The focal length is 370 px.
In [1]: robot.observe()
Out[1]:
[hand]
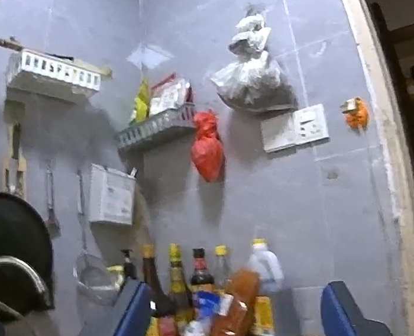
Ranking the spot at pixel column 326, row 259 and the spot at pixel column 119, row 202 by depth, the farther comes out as the spot at pixel column 119, row 202.
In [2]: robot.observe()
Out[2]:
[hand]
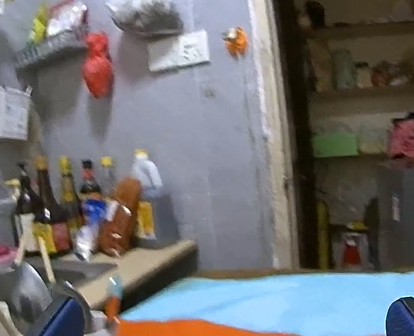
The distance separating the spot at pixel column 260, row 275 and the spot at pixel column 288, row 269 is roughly 4.6cm.
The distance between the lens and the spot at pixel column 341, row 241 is 186.9cm.
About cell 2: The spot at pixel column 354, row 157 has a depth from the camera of 196.6cm.
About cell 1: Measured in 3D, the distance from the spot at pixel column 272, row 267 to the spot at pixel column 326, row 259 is 12.7cm.
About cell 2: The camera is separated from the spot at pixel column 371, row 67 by 194.4cm.
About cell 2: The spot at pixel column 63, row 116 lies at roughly 110.0cm from the camera.
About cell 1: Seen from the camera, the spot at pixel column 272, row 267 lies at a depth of 78.4cm.
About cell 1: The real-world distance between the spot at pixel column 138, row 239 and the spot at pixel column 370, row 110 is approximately 74.5cm.
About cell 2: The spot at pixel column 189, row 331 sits 42.2cm from the camera.
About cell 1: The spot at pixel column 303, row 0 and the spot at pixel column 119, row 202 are 75.5cm apart.
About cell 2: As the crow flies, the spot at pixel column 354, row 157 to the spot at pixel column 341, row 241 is 48.5cm.
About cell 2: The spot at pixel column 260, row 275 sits 56.6cm from the camera.
